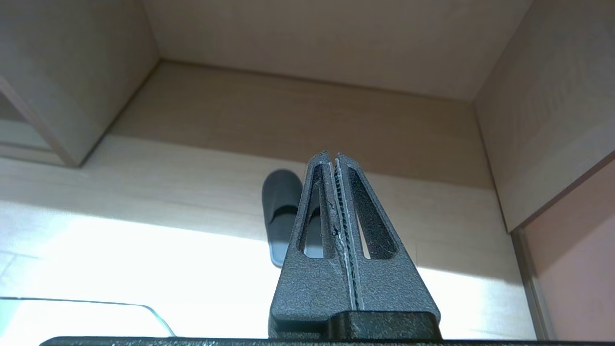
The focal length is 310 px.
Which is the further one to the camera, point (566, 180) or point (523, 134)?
point (523, 134)

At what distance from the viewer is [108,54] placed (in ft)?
2.90

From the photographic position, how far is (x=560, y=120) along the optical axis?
667mm

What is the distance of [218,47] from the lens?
1083 mm

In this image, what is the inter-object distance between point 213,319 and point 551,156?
0.81 m

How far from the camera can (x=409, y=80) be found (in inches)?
42.08

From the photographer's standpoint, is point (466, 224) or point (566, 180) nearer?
point (566, 180)

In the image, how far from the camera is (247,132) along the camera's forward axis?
3.155 feet

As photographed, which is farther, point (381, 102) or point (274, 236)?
point (381, 102)

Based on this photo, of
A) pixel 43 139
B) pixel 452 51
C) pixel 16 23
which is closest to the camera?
pixel 16 23

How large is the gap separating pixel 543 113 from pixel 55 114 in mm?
1168

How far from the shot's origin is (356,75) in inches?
42.66

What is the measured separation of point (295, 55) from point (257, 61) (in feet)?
0.48

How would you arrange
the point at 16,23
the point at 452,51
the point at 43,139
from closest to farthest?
1. the point at 16,23
2. the point at 43,139
3. the point at 452,51

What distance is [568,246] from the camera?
625 millimetres

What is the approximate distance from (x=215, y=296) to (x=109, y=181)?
44.5 centimetres

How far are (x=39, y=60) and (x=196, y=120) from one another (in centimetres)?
39.4

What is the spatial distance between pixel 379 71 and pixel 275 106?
1.238ft

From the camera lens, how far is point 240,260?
28.59 inches

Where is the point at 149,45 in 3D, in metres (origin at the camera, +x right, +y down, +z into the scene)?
(-0.554, -0.446, 1.071)

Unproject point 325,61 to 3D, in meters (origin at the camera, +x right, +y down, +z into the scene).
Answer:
(0.058, -0.383, 1.062)

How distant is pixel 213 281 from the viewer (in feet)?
2.28

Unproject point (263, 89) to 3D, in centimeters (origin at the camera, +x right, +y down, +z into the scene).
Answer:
(-15.9, -29.4, 108.4)
